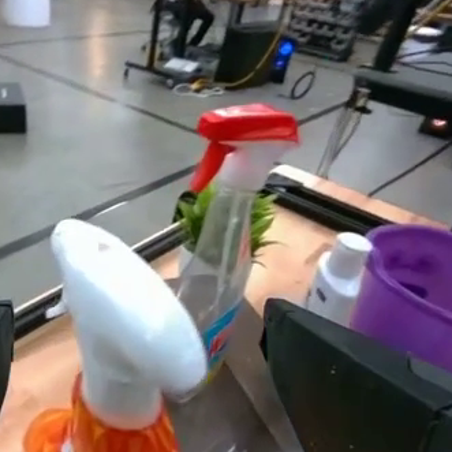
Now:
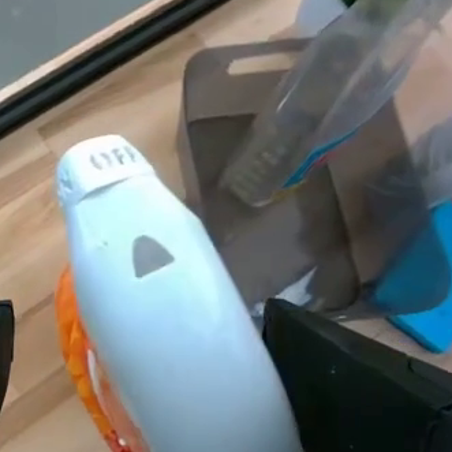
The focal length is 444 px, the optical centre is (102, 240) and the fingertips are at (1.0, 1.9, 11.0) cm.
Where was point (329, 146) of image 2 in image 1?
[220, 325]
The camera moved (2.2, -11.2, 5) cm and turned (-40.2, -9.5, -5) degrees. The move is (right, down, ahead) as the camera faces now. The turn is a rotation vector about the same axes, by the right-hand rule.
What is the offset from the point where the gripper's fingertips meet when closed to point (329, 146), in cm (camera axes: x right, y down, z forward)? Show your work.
Match in image 1: (220, 325)
Lens distortion: small
With the camera's turn undone = (220, 325) rotated by (40.2, 9.5, 5) degrees = (332, 1)
Parallax in y = 1 - 146 = -145 px
Pixels from centre = 1 - 240 = -239 px
Depth = (focal length * move down - pixels from centre * move ahead) / parallax = (444 * (-11.2) - (-239) * 5) / (-145) = (-4972.8 - (-1195)) / (-145) = -3777.8 / (-145) = 26.1 cm
Right of the camera: about 13.6 cm
Down from the camera: about -5.5 cm
From the fingertips = (right, down, depth) - fingertips = (13.6, -5.5, 26.1) - (1.0, 1.9, 11.0) = (12.6, -7.4, 15.1) cm
Between the fingers? no
